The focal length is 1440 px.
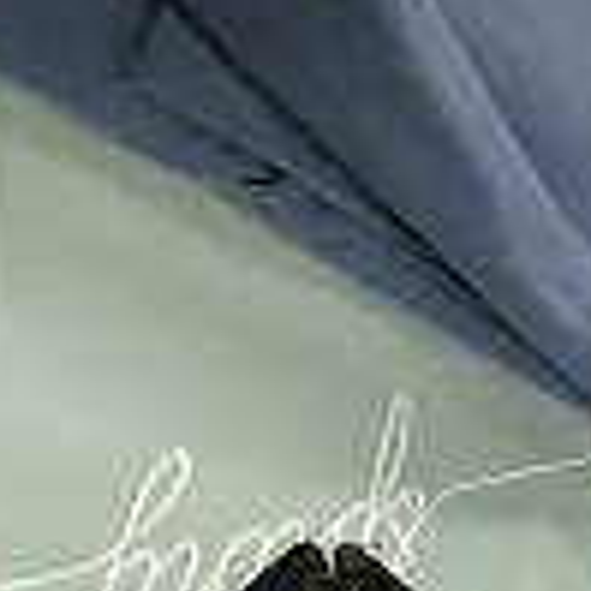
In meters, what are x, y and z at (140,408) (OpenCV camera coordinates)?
(-0.035, 0.026, 0.328)

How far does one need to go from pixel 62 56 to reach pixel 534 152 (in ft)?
0.456

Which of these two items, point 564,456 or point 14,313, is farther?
point 564,456

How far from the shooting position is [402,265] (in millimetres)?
370

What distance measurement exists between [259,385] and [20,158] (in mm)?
79

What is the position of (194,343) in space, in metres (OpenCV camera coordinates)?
(-0.024, 0.011, 0.336)

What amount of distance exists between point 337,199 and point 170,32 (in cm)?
5.9

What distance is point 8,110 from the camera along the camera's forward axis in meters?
0.312

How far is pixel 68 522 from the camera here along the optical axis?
0.318 meters

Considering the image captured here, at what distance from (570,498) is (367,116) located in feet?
0.410

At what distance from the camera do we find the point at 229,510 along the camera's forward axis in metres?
0.340

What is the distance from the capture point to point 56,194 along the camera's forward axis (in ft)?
1.042

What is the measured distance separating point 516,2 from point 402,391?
111mm

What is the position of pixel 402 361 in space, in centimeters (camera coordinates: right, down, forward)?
(2.8, 1.7, 36.9)

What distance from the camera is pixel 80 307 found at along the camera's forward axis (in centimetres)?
32.0

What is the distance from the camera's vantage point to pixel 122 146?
327 mm

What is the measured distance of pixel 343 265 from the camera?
359 mm

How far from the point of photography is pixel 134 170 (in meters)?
0.328

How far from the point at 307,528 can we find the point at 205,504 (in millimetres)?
30
